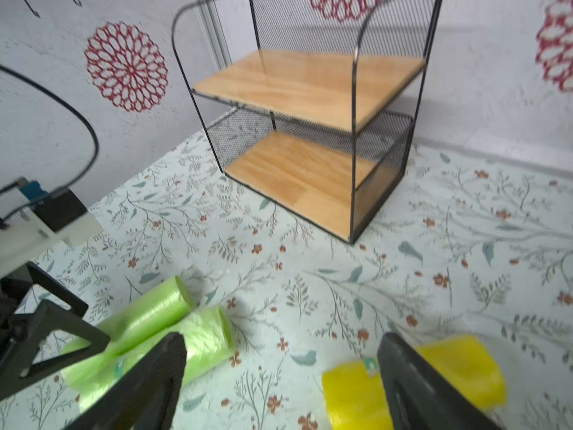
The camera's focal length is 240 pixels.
Prompt: In this picture, how far from the camera is pixel (395, 174)?
Response: 39.7cm

Prompt: I need to know which is nearer the camera, the shelf at (312, 85) or pixel (488, 89).
Response: the shelf at (312, 85)

Prompt: At what distance from the camera does pixel (62, 279) appear?
Response: 39.5cm

